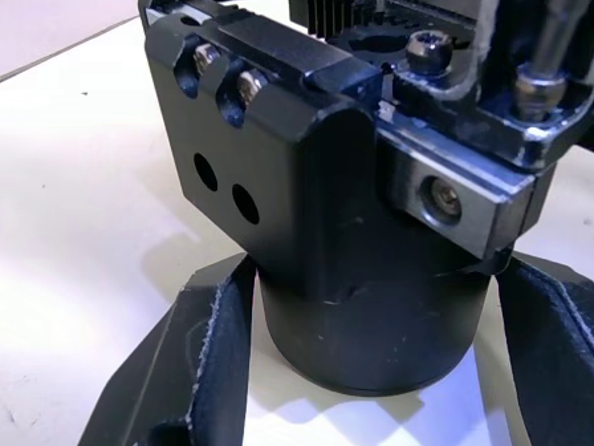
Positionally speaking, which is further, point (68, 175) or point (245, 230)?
point (68, 175)

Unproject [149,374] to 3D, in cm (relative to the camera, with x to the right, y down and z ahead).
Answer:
(-1.8, 1.8, 6.4)

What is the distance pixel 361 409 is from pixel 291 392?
14 millimetres

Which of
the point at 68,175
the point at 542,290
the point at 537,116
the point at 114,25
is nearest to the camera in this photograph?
the point at 537,116

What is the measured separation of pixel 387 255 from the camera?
0.068 metres

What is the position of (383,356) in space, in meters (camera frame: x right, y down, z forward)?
(0.014, 0.022, 0.084)

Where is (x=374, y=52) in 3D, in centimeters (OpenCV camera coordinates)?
(1.1, -2.4, 7.5)

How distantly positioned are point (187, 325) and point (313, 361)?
0.027 m

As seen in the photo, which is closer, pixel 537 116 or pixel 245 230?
pixel 537 116

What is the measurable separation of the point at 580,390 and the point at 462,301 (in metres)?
0.023

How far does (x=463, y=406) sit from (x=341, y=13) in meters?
0.075

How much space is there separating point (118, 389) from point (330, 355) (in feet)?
0.112

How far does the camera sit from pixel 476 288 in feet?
0.267

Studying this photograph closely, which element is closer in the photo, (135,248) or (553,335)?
(553,335)

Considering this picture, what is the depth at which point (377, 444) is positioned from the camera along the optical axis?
91 millimetres

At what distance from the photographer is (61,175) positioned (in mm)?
156

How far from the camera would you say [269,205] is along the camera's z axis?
6.6 cm

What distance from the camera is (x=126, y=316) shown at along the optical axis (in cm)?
11.5

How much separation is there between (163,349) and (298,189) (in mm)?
27

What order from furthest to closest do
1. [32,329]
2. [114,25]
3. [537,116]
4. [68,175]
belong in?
1. [114,25]
2. [68,175]
3. [32,329]
4. [537,116]

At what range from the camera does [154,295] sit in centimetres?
11.8

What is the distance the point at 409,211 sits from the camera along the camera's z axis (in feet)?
0.200

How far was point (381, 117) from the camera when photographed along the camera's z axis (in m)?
0.060
